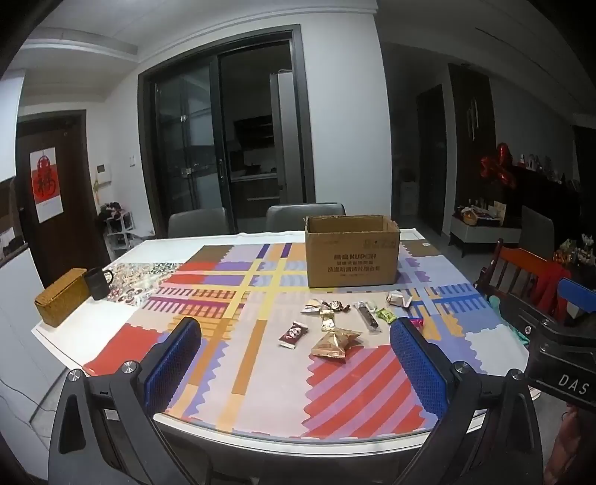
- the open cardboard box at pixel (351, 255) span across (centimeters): 23.1
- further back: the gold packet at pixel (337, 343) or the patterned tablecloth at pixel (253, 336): patterned tablecloth
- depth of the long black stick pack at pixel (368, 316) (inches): 17.7
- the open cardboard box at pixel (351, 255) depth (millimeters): 541
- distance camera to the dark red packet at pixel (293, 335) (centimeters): 41.9
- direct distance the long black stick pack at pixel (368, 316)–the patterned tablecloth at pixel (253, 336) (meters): 0.240
